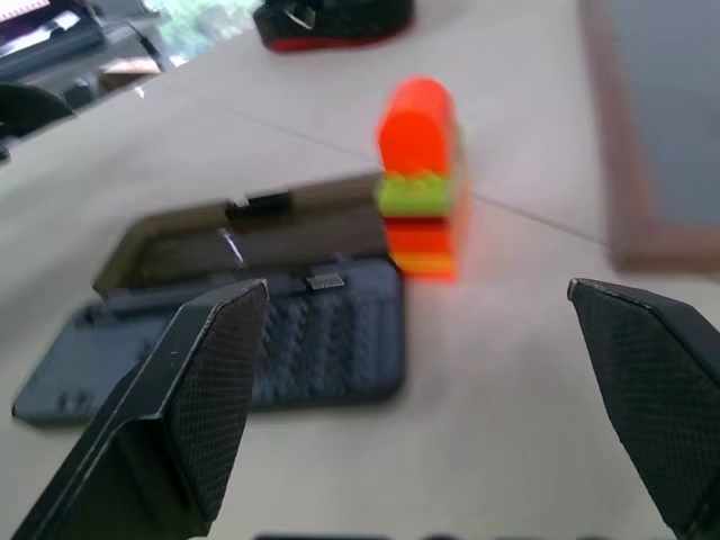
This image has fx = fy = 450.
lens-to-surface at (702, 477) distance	6.4 cm
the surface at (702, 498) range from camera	6.5 cm
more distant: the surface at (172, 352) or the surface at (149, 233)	The surface at (149, 233)
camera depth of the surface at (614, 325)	8.5 cm
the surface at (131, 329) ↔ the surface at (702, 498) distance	25.4 cm
